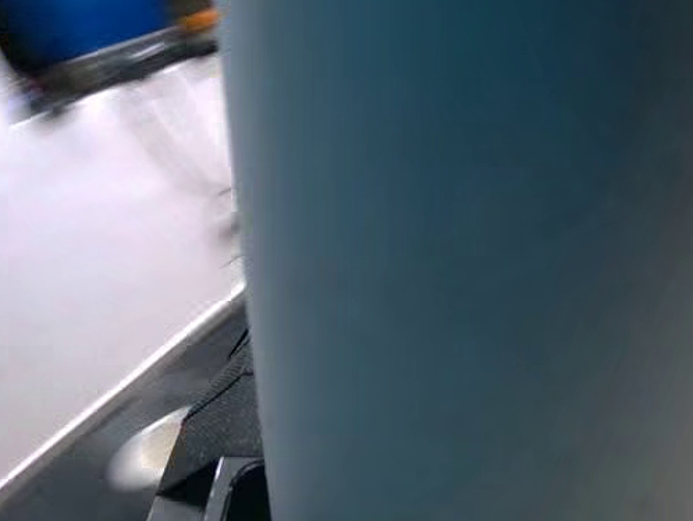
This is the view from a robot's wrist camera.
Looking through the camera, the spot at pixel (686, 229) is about 0.048 m away.
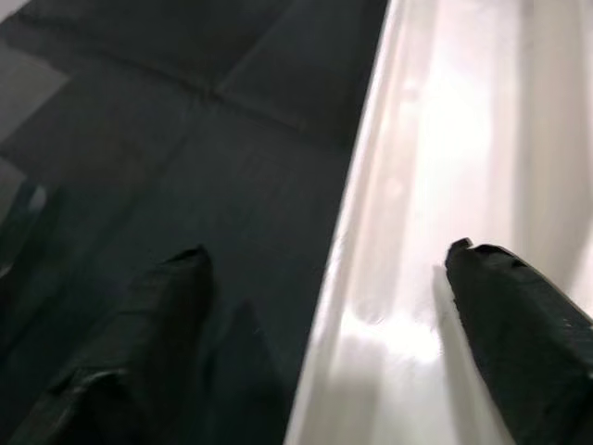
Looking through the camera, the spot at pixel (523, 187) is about 0.130 m away.
